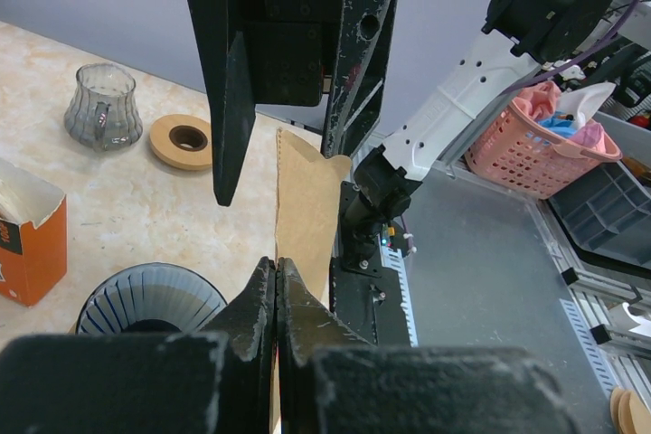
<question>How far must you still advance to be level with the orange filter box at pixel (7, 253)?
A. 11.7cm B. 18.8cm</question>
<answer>A. 11.7cm</answer>
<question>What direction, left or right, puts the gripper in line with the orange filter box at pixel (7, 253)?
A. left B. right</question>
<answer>A. left</answer>
